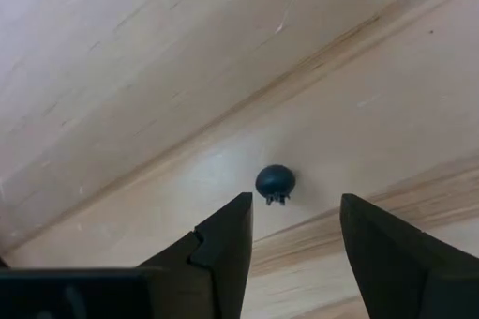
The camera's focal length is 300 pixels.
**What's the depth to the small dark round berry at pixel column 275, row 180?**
4.8 inches

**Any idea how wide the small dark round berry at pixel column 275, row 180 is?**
0.6 inches

